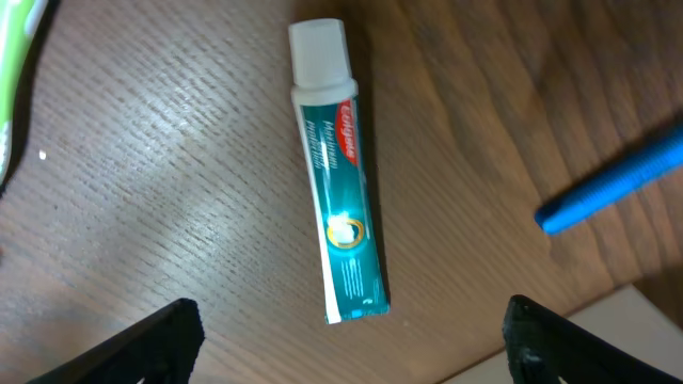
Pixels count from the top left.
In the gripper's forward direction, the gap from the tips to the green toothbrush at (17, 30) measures 0.046 metres.
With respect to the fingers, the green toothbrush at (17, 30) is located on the left.
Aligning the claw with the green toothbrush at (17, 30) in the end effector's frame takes 0.100 metres left and 0.070 metres up.
